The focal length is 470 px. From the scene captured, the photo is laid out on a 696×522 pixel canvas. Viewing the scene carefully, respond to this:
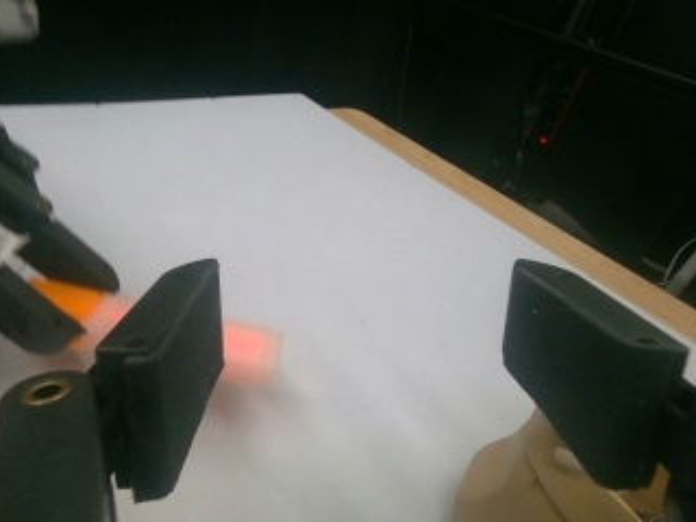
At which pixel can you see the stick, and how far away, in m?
(240, 349), 0.193 m

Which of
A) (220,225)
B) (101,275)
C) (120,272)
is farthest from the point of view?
(220,225)

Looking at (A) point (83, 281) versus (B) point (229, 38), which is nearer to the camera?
(A) point (83, 281)

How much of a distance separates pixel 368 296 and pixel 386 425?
95mm

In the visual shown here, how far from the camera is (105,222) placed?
0.299 meters

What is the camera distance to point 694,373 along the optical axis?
12.80 inches

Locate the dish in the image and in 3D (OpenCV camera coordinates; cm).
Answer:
(516, 479), at (5.6, 7.3, 16.2)

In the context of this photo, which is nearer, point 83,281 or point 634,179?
point 83,281

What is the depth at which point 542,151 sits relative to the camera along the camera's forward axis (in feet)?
6.540

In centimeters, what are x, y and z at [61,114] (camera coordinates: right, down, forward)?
(-25.6, -13.2, 40.3)

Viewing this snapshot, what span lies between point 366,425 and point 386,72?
4.409 feet

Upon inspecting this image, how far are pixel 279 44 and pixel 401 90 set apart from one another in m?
0.464

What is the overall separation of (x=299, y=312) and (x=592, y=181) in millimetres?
1821

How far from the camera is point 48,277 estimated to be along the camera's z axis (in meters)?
0.201

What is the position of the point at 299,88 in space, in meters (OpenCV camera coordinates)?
(-0.132, -0.460, 1.249)

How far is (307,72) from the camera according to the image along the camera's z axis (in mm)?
1243

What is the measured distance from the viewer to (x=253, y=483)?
0.189 m

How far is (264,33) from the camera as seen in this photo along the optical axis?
1.098 meters

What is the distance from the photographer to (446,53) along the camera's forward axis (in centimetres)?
139.5
